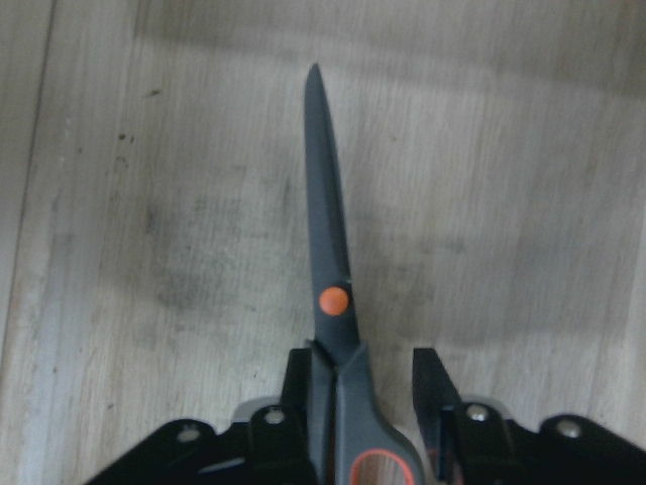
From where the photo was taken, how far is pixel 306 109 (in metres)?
0.164

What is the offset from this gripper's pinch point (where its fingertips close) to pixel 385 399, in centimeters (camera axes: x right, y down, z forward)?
(1.1, 0.3, 2.1)

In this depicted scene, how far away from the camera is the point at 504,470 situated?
8.6 cm

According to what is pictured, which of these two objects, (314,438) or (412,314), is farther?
(412,314)

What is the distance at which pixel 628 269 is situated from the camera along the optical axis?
0.612ft

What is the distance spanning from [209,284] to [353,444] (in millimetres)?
76

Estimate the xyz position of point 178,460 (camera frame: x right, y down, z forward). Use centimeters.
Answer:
(-3.1, 4.6, 9.8)

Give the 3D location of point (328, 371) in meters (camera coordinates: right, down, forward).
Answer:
(0.000, 0.040, 0.144)

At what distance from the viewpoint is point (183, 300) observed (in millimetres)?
173

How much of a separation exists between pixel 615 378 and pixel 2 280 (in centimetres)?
22.2

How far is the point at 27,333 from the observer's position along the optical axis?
0.142m

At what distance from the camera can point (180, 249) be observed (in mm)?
173

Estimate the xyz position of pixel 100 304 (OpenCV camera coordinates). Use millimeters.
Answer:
(-82, 23, 169)

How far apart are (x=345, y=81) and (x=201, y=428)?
0.128 m

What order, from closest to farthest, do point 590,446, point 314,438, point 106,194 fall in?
point 590,446 < point 314,438 < point 106,194

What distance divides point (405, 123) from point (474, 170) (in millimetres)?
32

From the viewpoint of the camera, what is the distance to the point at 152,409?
0.172 meters

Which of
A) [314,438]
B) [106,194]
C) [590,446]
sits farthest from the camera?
[106,194]

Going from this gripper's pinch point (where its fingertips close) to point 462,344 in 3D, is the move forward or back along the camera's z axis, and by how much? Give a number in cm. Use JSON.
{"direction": "forward", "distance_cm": 2.2}

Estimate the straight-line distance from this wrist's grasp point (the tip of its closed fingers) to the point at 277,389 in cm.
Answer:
3.6

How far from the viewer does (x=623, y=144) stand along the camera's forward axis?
7.29 inches

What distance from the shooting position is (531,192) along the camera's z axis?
7.19 inches

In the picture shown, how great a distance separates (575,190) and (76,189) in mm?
183

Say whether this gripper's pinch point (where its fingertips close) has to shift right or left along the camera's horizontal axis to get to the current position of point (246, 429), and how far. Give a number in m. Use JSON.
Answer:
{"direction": "left", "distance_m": 0.031}

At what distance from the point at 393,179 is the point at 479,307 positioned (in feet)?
0.199

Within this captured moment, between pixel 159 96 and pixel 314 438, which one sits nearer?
pixel 314 438
